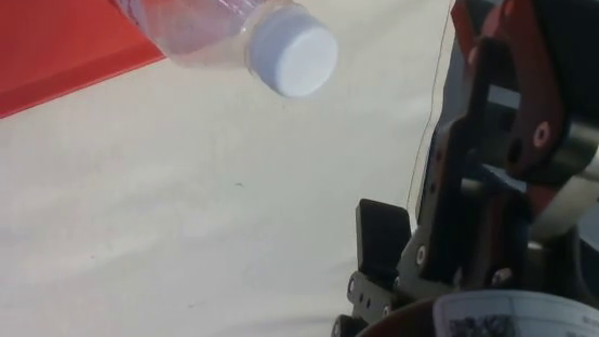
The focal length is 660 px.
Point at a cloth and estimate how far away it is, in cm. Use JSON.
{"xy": [178, 201], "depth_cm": 58.9}
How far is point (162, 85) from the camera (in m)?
0.503
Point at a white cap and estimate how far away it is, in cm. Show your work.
Position in the image: (292, 50)
Endpoints: (260, 22), (325, 82)
Apparent size = √((325 − 260)² + (82 − 22)²) = 88 px
Real size ≈ 3.4 cm
Distance = focal length × real size ÷ apparent size = 660 × 3.4 ÷ 88 = 25.5 cm
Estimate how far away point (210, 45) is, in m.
0.263
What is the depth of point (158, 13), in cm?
26.9
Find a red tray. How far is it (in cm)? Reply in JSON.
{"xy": [66, 41], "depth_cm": 42.9}
